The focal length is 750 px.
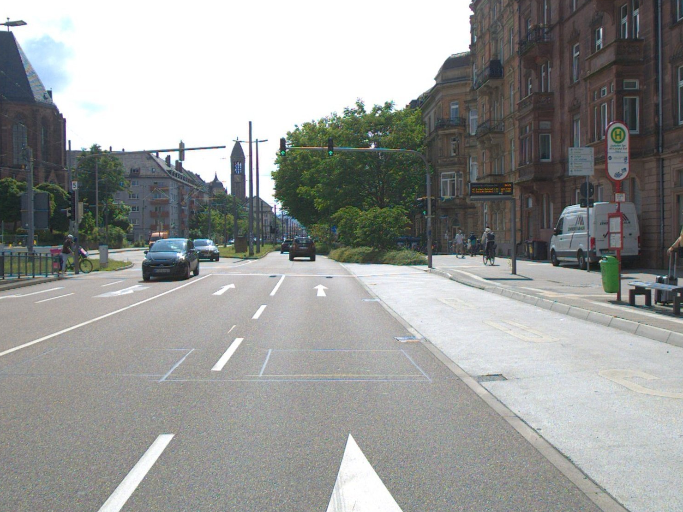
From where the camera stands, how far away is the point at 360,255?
4716cm

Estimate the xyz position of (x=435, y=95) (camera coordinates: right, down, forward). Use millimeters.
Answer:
(9852, -15900, 77354)

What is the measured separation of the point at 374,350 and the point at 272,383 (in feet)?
9.27

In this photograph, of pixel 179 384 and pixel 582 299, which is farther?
pixel 582 299

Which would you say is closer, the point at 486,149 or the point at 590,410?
the point at 590,410

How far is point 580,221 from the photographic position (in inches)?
1187

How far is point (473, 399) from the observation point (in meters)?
7.25

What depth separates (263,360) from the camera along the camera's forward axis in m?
9.70

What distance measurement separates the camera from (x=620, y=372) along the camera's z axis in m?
8.26

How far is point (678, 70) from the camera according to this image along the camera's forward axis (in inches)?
1084

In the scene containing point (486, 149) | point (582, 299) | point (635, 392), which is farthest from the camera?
point (486, 149)

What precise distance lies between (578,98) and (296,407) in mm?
34237

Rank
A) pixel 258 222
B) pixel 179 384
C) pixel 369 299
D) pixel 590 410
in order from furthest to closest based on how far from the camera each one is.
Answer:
pixel 258 222
pixel 369 299
pixel 179 384
pixel 590 410

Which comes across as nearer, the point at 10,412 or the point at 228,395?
the point at 10,412

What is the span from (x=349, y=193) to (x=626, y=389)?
2647 inches

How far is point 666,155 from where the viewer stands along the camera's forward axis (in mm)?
27900

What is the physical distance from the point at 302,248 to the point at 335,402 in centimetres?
4553

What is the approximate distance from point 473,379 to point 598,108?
25.9m

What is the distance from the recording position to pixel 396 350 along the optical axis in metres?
10.5

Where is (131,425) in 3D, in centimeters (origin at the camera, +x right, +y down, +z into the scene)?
(-173, 134, 617)

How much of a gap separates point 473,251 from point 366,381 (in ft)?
147

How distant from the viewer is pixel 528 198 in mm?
46886

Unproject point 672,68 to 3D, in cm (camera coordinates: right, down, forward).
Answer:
(1234, -666, 2768)
